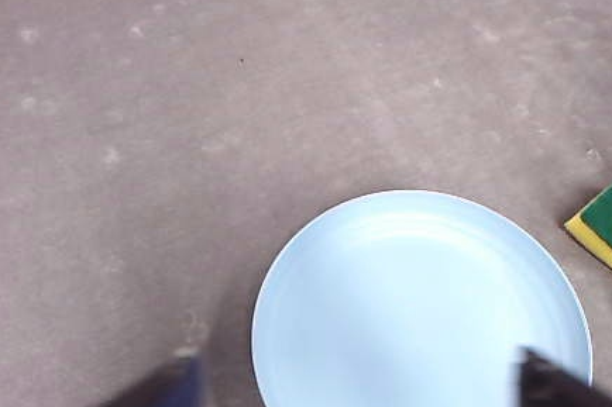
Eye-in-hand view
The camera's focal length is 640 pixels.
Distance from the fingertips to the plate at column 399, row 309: 0.27 meters.
